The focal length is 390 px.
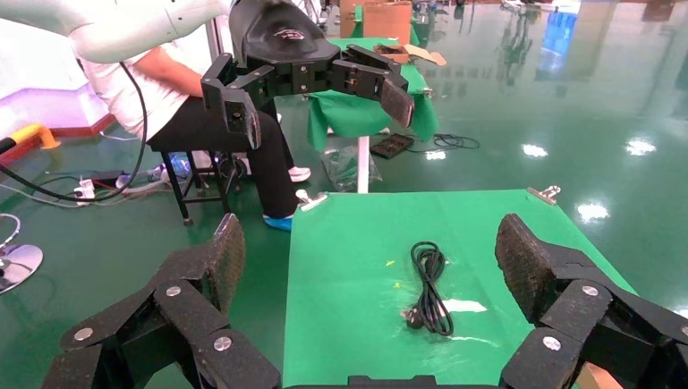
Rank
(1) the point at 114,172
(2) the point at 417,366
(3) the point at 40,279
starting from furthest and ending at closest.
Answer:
(1) the point at 114,172
(3) the point at 40,279
(2) the point at 417,366

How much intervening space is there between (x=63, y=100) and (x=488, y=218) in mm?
2609

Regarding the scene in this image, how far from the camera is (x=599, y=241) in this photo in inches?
70.52

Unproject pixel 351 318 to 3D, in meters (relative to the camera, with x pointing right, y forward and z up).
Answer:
(0.011, 0.630, -0.202)

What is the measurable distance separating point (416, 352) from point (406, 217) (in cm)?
34.1

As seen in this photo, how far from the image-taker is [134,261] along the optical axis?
5.124 feet

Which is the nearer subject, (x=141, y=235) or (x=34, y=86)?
(x=141, y=235)

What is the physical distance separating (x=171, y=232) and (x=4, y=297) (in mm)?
606

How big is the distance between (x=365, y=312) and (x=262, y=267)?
96.3cm

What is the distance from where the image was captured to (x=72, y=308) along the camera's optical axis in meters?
1.36

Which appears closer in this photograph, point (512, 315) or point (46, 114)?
point (512, 315)

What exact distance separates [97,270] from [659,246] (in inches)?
94.88

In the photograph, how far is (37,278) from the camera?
1.48m

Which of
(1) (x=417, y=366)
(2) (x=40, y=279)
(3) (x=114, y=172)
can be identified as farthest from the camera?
(3) (x=114, y=172)

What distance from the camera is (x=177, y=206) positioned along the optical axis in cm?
188.3

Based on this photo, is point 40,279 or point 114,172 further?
point 114,172

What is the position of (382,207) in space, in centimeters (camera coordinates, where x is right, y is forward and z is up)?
(8.7, 89.2, -3.1)

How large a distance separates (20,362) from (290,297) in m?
1.10

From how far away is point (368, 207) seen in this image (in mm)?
892

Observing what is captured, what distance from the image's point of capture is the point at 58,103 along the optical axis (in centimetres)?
237.3

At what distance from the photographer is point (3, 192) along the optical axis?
6.513 feet

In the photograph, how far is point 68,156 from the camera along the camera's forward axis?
7.597ft

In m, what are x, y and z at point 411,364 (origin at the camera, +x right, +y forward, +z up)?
(0.097, 0.561, -0.247)
